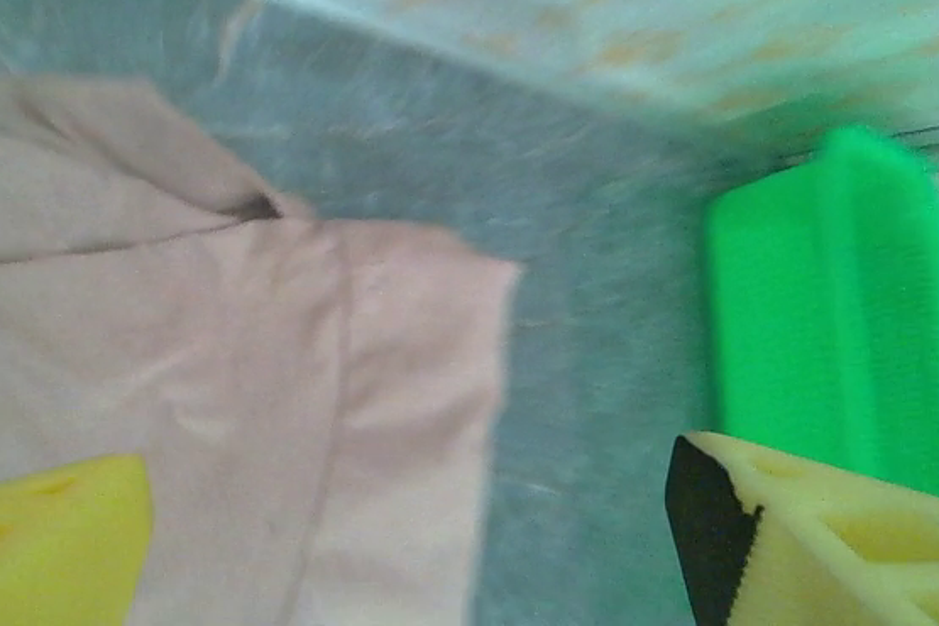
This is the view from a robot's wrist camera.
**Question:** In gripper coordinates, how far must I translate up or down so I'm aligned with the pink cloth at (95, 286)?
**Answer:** 44 mm down

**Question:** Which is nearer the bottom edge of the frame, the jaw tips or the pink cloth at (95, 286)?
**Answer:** the jaw tips

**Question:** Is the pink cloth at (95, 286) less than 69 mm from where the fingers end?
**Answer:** no

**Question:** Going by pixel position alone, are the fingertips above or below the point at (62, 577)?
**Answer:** above

